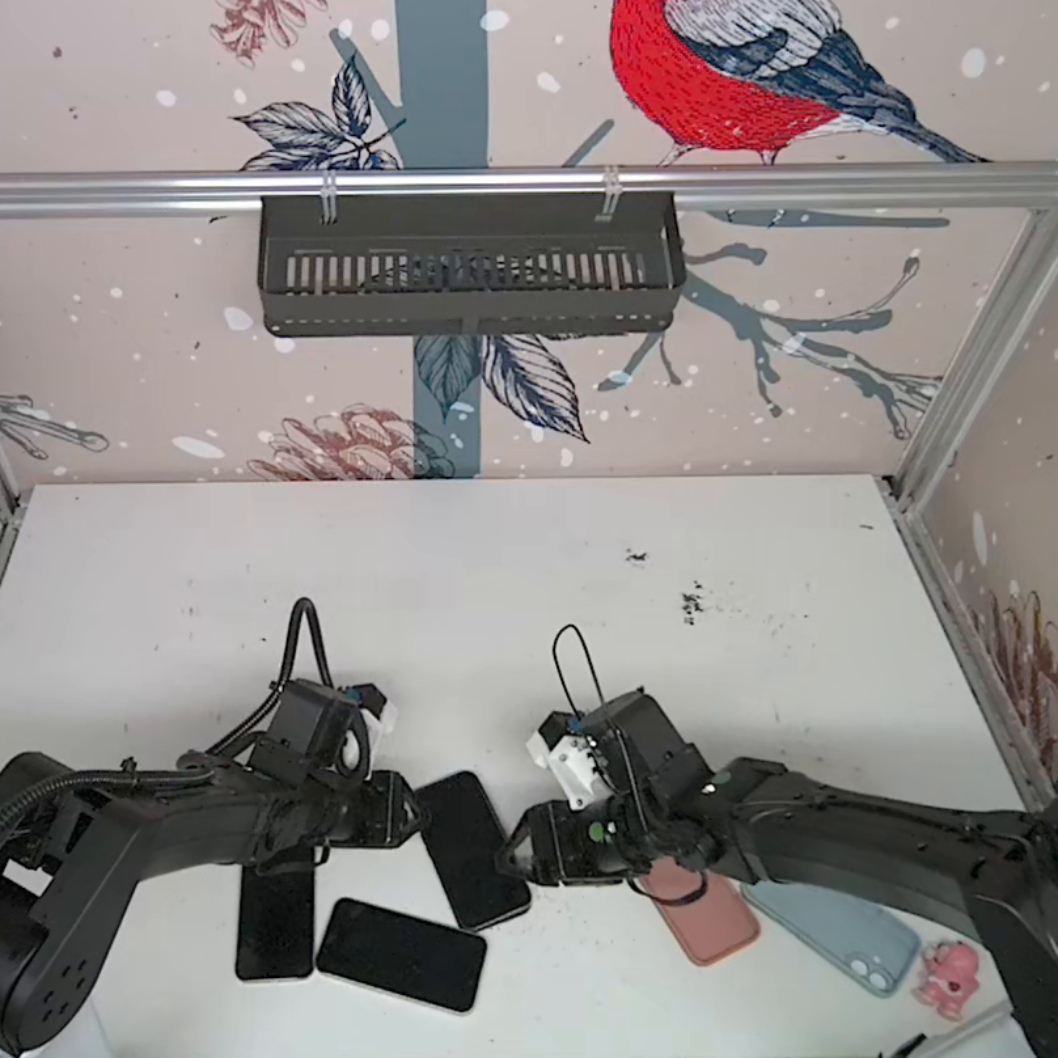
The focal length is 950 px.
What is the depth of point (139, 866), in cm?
50.8
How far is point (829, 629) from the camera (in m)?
1.10
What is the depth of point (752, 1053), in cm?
81.4
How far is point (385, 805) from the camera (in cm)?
83.4
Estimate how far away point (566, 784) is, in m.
0.82
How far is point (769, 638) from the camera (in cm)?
108.9
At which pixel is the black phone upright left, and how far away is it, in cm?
(276, 906), 88.0 cm
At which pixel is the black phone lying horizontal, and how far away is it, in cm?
(430, 964), 84.8 cm
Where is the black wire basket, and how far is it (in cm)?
(326, 266), 95.8 cm
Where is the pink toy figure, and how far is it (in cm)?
(948, 990), 81.3 cm
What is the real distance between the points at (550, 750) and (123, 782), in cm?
41.0
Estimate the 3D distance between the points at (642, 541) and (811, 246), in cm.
37.8
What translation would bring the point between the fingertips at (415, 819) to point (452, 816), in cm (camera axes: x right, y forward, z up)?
3.6, 0.4, 0.2
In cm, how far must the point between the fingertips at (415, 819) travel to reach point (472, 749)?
9.8
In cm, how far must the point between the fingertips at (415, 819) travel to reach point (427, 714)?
11.8
